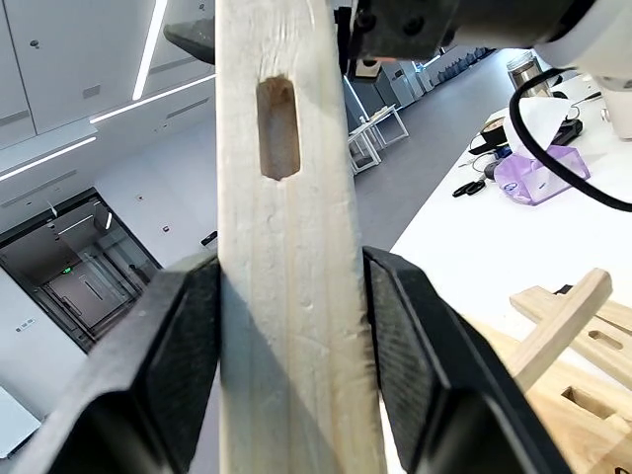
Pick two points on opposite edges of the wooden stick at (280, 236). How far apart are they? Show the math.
Physical size ~ 3.8 cm
Edge pixels: (219, 237), (357, 236)
Size in pixels = sqrt((357 - 219)**2 + (237 - 236)**2) = 138 px
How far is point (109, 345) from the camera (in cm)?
5.5
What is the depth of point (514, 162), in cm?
61.7
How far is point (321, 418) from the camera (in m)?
0.072
